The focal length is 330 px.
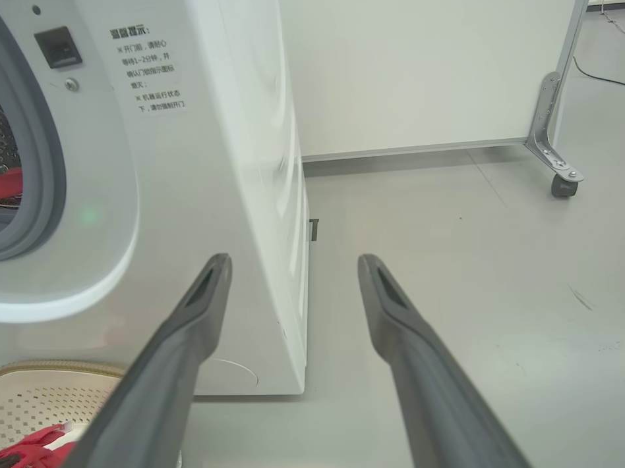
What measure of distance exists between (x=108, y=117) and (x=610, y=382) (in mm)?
621

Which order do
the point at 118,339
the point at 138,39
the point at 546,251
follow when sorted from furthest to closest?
the point at 546,251, the point at 118,339, the point at 138,39

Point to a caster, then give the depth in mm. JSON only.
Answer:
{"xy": [562, 185], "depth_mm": 727}

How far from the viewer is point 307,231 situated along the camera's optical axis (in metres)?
0.733

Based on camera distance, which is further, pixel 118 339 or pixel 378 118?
pixel 378 118

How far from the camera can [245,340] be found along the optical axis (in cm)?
33.4

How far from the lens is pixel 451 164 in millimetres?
913

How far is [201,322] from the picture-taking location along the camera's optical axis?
7.7 cm

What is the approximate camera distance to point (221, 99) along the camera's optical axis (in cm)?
19.4

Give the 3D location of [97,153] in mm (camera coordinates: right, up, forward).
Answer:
(-155, 58, 220)

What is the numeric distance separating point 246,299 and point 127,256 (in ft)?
0.363

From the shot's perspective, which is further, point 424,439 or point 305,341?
point 305,341

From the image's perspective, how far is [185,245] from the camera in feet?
0.826

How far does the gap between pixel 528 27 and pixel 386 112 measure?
30.3 centimetres

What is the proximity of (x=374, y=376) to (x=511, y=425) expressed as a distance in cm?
16.8

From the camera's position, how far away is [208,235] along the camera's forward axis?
0.812 ft

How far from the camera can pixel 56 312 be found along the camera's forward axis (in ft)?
1.002

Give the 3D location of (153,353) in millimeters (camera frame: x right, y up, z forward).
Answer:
(-35, -26, 66)

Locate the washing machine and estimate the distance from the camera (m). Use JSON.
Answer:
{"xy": [177, 214], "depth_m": 0.234}
